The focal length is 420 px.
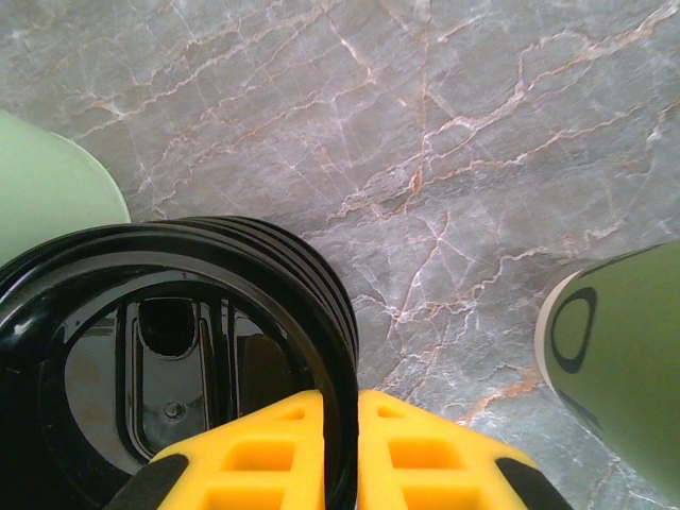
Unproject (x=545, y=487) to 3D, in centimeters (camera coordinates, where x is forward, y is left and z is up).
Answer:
(5.6, -2.9, -3.2)

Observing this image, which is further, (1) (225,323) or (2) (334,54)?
(2) (334,54)

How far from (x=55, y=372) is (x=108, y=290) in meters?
0.027

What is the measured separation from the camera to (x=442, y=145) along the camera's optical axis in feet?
0.546

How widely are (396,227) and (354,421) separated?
0.092m

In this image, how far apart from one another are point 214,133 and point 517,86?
12.4 cm

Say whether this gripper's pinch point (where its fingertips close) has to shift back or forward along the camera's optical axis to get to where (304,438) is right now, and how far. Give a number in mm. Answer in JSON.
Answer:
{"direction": "back", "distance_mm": 24}

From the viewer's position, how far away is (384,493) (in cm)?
5.5

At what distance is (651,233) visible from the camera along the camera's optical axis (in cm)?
16.1

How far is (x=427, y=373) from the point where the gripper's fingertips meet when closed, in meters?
0.077

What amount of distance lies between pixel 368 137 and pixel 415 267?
0.182ft

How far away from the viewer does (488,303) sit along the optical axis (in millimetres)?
162

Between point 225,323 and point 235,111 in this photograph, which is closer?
point 225,323

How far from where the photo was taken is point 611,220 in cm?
16.2

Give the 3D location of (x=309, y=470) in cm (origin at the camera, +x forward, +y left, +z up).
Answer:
(6.1, 0.4, -3.1)

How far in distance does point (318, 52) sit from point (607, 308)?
140 millimetres

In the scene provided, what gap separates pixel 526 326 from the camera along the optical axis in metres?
0.161

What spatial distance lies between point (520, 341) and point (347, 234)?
7.9 cm

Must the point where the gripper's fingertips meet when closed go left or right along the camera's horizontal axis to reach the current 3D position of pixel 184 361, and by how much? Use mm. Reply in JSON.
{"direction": "left", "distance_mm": 40}

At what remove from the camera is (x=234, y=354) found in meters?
0.106

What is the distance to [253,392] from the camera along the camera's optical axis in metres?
0.105

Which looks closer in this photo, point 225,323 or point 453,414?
point 225,323

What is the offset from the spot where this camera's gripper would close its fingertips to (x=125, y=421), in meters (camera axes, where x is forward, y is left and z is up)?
(0.013, 0.055, -0.008)

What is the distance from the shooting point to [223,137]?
171 mm

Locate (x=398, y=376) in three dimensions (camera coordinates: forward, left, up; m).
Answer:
(0.162, -0.025, -0.047)
